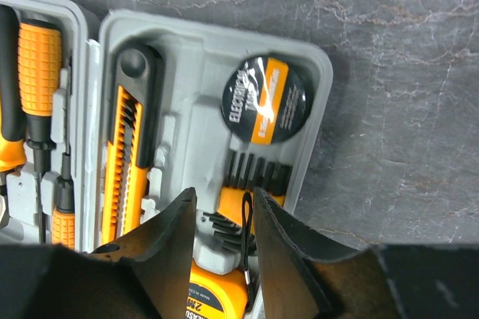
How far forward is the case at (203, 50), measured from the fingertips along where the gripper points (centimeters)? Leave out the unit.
5.9
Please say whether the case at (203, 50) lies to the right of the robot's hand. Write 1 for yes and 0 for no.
0
